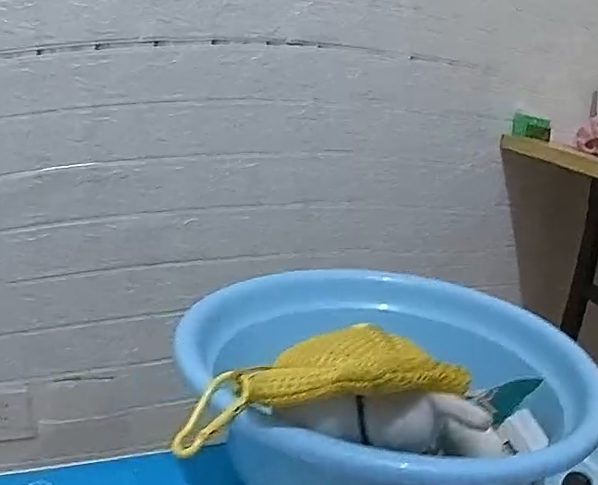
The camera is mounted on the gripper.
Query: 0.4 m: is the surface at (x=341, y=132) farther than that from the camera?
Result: Yes.
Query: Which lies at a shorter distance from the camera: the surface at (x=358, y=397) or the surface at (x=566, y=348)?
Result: surface at (x=358, y=397)
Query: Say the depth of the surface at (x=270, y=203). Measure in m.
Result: 0.820
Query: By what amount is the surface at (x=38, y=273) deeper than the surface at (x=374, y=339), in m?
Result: 0.478
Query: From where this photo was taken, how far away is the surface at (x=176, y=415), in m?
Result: 0.856
